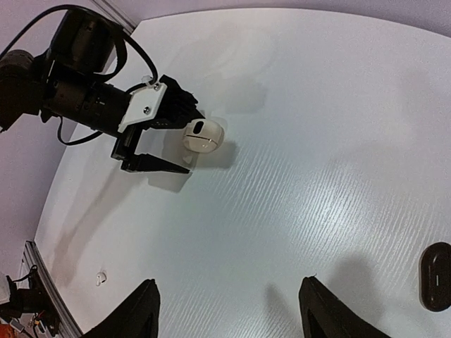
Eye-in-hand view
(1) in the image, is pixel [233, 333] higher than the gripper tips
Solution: no
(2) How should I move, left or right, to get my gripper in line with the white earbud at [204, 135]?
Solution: left
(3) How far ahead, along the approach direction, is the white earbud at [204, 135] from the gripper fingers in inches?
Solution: about 9.1 inches
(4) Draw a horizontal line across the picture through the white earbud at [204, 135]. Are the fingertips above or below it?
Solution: below
